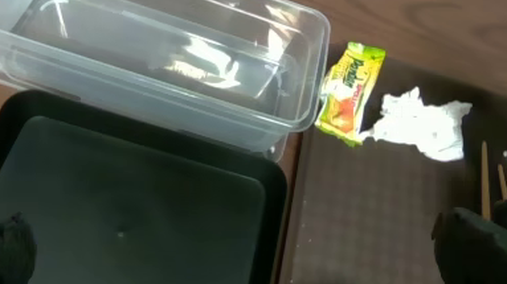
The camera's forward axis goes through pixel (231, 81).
Starting at the gripper's fingertips, how far do you go along each camera axis (x right, y down, z forward) to get to the white tissue? Answer in inches as x, y, z. [8.2, 0.6, 15.1]
